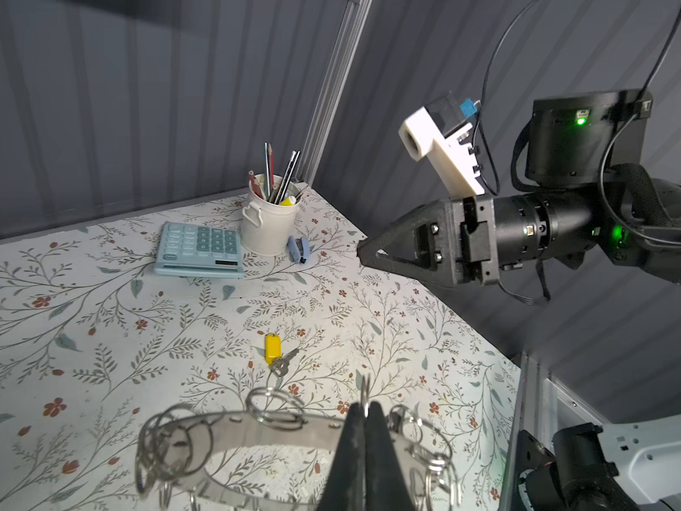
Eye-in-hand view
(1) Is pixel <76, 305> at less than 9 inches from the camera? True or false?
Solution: false
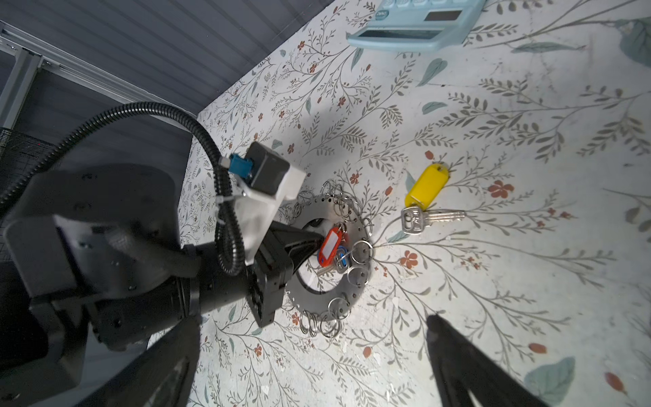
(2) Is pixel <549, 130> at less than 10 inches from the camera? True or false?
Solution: true
